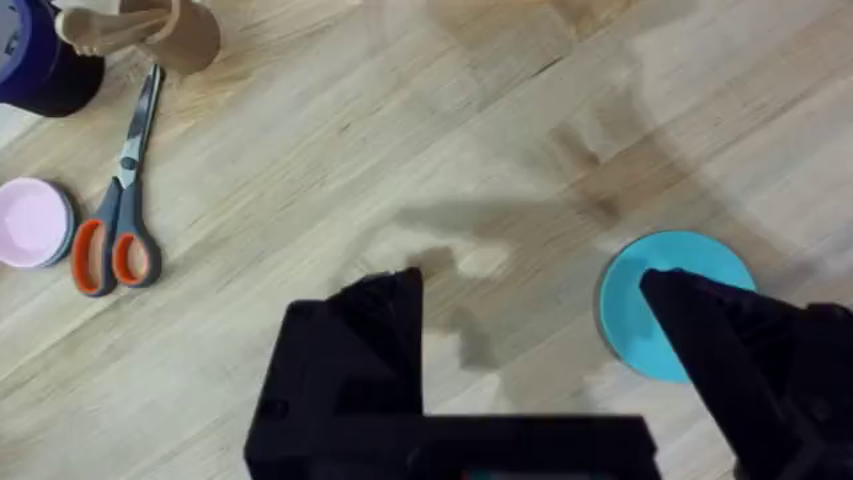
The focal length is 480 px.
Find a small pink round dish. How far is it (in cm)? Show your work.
Position in the image: (36, 214)
Endpoints: (37, 180), (37, 267)
Apparent size = 267 − 180 = 87 px
Real size ≈ 7.6 cm
Distance from the camera = focal length × real size / apparent size = 480 × 7.6 / 87 = 41.9 cm
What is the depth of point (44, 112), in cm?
42.9
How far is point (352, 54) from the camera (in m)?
0.416
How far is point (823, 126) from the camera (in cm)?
37.1
